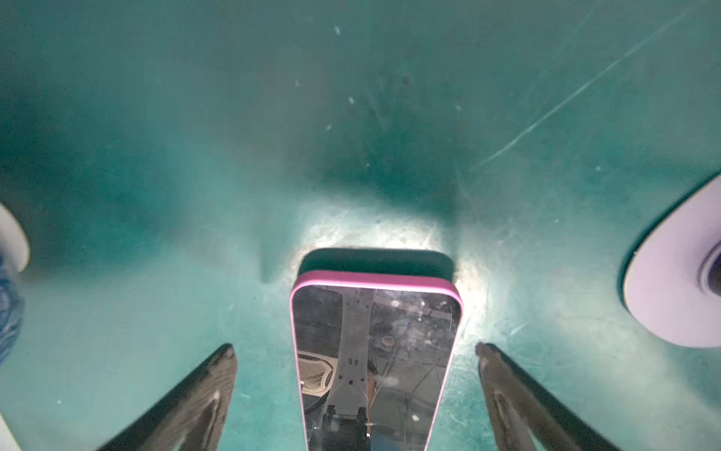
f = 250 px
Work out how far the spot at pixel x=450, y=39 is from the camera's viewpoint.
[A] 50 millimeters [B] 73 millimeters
B
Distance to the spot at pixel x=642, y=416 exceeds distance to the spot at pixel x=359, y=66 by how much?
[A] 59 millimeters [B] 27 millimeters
A
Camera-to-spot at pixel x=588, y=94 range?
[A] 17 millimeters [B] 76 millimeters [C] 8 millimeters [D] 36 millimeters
B
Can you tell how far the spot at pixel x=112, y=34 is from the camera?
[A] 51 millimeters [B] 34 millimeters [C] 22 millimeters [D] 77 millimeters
D
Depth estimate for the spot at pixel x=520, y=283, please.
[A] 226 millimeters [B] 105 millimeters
B
